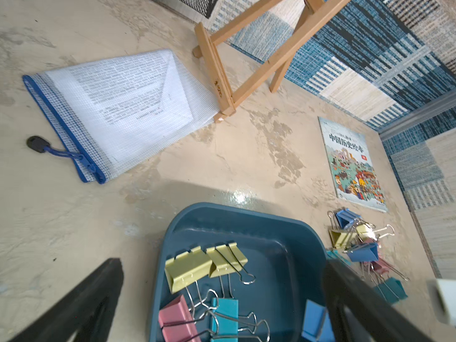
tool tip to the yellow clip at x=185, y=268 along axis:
10 cm
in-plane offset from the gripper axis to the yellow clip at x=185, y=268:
5 cm to the left, 14 cm down
